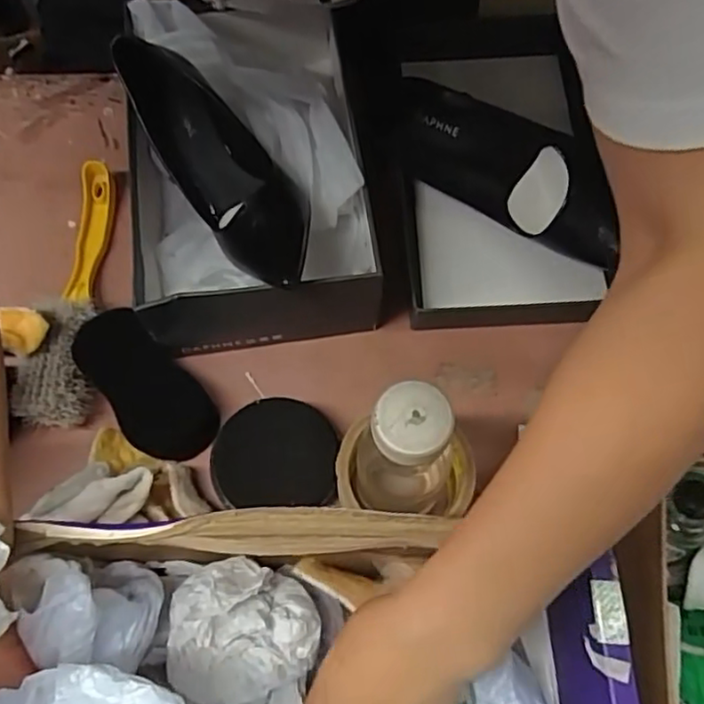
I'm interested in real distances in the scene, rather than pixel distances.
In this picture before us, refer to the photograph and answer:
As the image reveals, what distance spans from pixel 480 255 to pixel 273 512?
1.065ft

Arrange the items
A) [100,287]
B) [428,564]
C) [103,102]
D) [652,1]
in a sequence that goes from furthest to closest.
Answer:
[103,102]
[100,287]
[428,564]
[652,1]

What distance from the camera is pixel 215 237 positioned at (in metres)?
0.489

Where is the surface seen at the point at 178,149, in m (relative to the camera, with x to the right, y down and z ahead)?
(-0.136, -0.158, 0.499)

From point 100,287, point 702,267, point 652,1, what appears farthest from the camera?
point 100,287

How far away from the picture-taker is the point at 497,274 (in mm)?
559

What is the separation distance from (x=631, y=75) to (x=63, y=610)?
12.57 inches

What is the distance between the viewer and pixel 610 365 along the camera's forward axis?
262mm

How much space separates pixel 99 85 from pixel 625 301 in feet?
1.811

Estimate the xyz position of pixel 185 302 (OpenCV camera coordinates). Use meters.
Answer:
(-0.117, -0.035, 0.449)

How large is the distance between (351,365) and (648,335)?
11.43 inches

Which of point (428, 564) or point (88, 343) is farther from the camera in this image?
point (88, 343)

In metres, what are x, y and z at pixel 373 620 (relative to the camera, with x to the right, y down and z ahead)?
(0.011, 0.131, 0.309)

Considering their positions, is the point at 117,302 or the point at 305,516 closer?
the point at 305,516

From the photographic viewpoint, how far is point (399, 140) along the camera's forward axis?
20.82 inches

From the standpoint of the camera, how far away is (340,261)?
509mm

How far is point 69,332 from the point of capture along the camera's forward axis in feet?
1.605

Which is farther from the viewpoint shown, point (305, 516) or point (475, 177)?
point (475, 177)

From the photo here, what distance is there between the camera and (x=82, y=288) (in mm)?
530

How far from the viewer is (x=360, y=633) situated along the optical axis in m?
0.312

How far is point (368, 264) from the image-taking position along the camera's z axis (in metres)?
0.510

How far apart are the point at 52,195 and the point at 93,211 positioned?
6.0 centimetres

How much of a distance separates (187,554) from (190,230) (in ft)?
0.820
